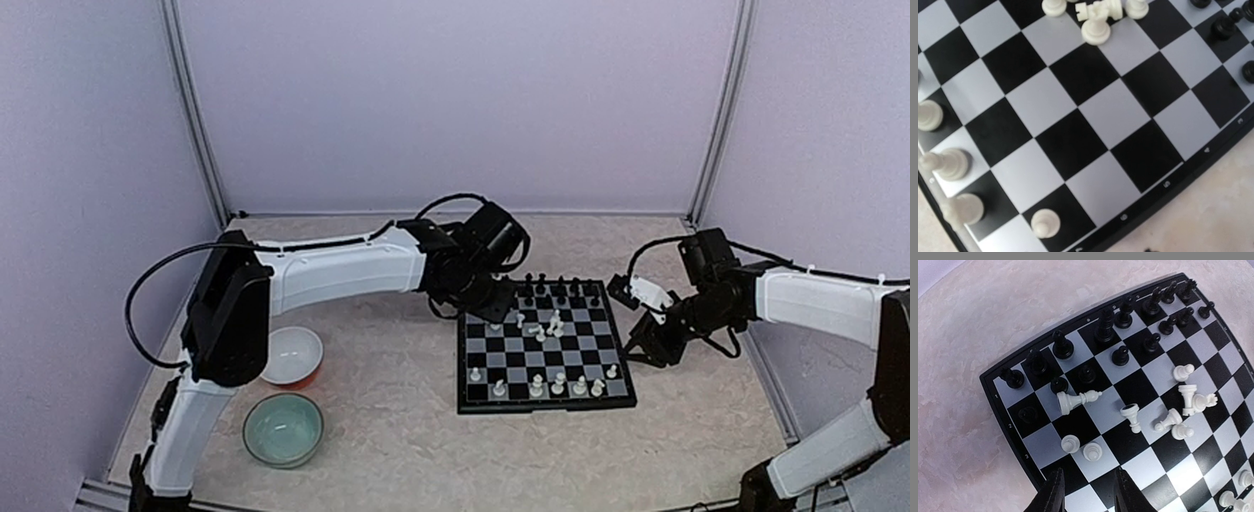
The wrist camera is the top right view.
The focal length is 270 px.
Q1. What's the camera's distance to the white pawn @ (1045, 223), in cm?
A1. About 12.8 cm.

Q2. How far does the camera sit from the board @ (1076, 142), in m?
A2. About 0.155 m.

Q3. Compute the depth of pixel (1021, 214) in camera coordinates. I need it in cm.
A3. About 14.8 cm.

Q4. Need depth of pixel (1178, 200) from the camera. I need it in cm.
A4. About 16.6 cm.

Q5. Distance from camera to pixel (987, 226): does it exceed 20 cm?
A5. No.

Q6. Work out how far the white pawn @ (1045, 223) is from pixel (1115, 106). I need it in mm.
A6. About 77 mm.

